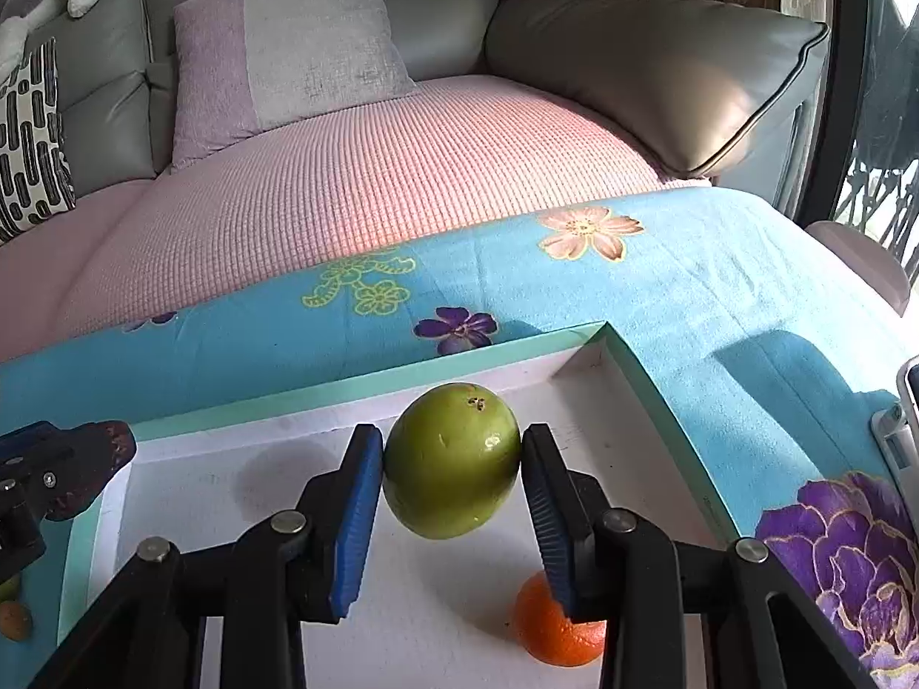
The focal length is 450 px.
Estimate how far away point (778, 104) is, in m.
0.359
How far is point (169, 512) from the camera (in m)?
0.193
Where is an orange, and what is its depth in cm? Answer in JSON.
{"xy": [558, 641], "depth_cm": 11.7}
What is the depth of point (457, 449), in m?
0.109
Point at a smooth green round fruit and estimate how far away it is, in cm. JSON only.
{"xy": [451, 453], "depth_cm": 10.8}
